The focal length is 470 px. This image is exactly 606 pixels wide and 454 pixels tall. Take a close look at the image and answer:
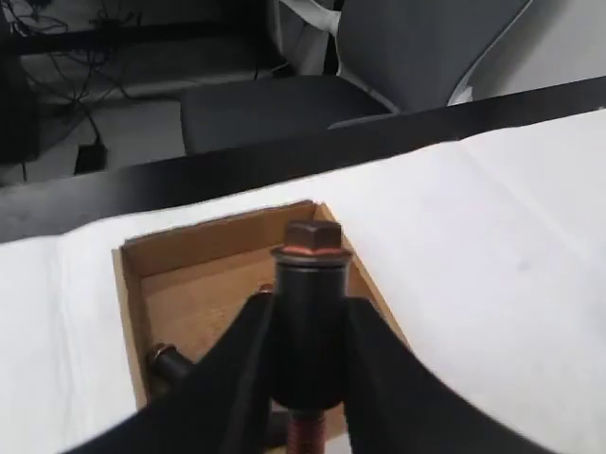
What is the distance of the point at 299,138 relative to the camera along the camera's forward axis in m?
0.488

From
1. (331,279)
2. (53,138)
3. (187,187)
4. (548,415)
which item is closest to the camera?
(331,279)

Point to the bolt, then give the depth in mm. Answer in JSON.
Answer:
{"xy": [312, 238], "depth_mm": 109}

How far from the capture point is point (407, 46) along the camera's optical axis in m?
0.903

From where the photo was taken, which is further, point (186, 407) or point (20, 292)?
point (20, 292)

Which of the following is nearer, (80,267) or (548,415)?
(548,415)

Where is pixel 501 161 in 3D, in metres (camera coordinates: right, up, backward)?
(0.207, 0.048, -0.492)

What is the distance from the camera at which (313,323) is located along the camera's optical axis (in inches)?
4.08

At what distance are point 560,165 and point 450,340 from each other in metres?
0.269

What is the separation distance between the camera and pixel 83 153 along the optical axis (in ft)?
4.760

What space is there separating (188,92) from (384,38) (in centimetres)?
44.9

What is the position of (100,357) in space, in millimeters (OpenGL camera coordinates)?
(-129, -96, -301)

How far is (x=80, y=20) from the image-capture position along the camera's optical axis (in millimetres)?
1987

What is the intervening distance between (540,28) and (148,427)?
3.061 ft

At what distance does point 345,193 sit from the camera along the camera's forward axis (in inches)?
17.04

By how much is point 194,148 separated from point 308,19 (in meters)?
0.446

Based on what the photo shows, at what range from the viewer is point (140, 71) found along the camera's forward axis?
1.814 meters

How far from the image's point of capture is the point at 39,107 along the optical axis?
162.0cm
